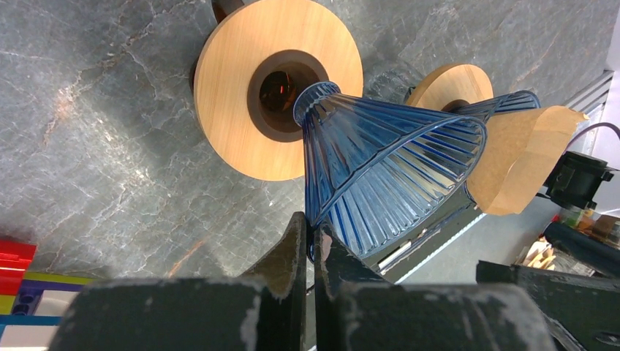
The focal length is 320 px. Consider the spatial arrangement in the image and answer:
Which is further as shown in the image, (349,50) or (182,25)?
(182,25)

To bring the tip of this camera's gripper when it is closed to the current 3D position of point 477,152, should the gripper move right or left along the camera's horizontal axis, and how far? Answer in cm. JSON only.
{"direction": "right", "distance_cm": 8.0}

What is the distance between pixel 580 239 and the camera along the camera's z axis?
76.5cm

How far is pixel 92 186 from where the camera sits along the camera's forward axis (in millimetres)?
256

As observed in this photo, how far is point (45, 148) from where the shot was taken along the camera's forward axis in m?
0.231

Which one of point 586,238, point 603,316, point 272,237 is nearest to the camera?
point 603,316

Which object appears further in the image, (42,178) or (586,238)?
(586,238)

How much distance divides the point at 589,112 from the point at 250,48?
0.819m

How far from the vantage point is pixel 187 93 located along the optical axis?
26.5 centimetres

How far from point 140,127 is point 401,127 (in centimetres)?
22.1

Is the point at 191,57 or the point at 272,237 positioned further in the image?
the point at 272,237

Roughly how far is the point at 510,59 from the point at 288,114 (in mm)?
419

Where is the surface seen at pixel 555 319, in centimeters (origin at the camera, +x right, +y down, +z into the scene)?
(10.5, 6.2, 13.7)

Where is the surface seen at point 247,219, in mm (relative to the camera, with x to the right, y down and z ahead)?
(-74, 47, 347)

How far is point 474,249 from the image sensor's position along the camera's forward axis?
663 mm

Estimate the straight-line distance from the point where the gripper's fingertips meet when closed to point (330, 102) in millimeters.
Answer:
60

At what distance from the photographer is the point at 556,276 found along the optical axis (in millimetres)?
142

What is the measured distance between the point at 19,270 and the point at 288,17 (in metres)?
0.266

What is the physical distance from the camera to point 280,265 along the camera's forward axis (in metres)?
0.083

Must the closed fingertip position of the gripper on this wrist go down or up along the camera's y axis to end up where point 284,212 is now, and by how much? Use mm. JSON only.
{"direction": "down", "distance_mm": 23}

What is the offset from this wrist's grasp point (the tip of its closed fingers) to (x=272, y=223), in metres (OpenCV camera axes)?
(-0.047, 0.036, 0.217)

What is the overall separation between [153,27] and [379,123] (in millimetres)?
200

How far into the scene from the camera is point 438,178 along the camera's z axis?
16.8cm

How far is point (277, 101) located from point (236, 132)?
0.036 m

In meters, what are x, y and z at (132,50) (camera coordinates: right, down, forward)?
(-0.136, -0.094, 0.234)

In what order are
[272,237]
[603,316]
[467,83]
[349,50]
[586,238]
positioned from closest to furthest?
[603,316] < [349,50] < [467,83] < [272,237] < [586,238]

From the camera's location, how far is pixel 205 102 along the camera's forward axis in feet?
0.605
